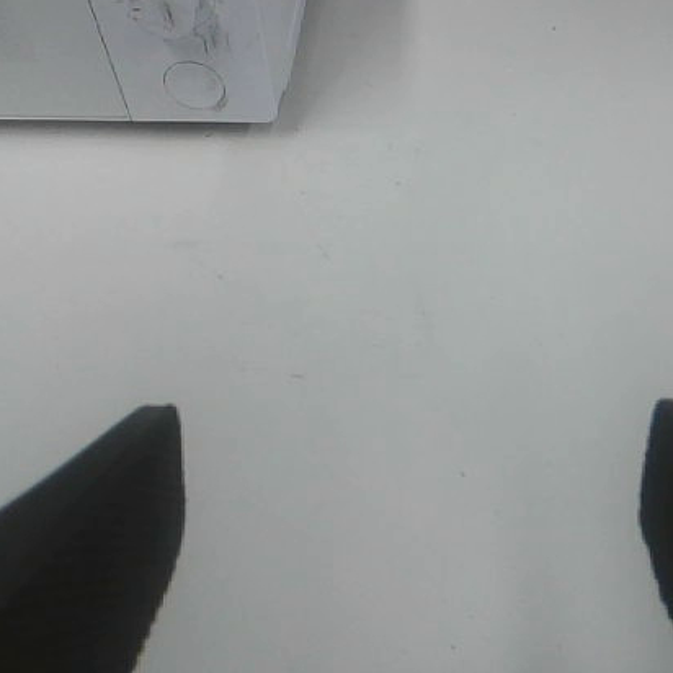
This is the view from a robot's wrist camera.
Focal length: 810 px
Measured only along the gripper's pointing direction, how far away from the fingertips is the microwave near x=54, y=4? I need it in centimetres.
About 37.9 centimetres
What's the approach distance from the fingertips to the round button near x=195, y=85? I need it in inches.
About 15.8 inches
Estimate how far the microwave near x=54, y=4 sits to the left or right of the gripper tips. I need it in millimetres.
Left: 191 millimetres
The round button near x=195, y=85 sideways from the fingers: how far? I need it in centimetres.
Left: 12.3 centimetres
